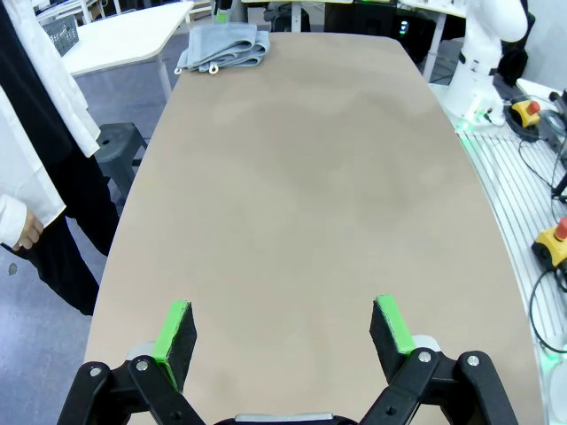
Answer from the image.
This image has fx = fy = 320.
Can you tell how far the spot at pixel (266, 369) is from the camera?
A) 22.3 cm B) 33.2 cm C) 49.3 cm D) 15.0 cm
B) 33.2 cm
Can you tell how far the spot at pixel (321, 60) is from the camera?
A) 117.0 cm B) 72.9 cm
B) 72.9 cm
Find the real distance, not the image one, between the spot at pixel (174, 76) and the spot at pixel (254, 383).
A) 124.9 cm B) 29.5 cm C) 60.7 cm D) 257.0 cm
D) 257.0 cm
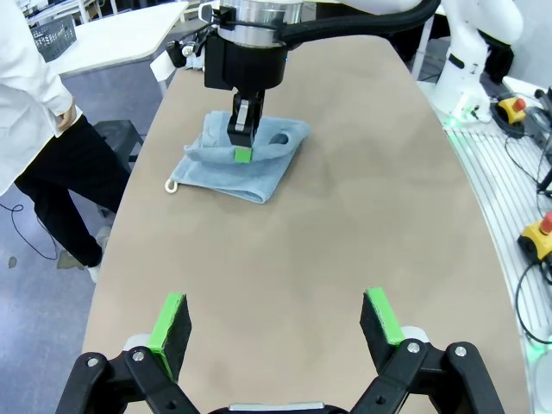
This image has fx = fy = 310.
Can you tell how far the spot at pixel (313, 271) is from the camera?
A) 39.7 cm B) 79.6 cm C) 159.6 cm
A) 39.7 cm
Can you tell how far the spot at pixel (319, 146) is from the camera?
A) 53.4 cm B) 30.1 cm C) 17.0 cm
A) 53.4 cm
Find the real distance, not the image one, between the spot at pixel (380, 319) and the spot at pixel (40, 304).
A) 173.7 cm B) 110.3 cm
A) 173.7 cm
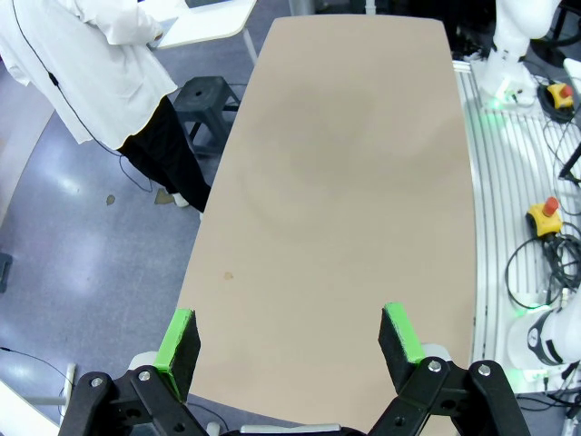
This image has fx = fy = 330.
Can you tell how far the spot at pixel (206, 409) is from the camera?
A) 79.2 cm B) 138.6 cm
B) 138.6 cm
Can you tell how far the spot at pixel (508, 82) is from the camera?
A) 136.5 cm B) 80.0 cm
B) 80.0 cm
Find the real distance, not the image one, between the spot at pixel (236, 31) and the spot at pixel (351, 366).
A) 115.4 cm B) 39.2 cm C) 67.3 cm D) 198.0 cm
A) 115.4 cm
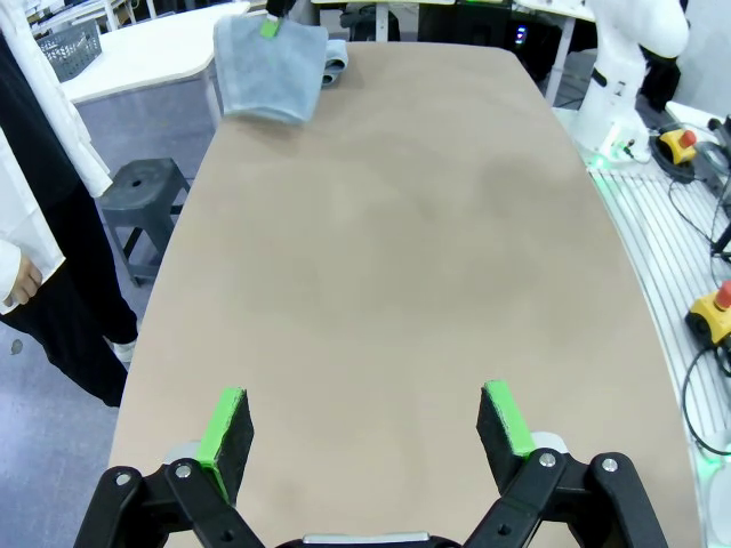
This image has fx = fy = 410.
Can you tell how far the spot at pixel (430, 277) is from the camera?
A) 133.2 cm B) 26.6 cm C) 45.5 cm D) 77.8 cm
C) 45.5 cm
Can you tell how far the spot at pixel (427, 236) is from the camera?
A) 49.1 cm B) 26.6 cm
A) 49.1 cm
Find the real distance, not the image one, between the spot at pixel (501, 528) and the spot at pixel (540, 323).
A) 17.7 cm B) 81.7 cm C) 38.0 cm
C) 38.0 cm
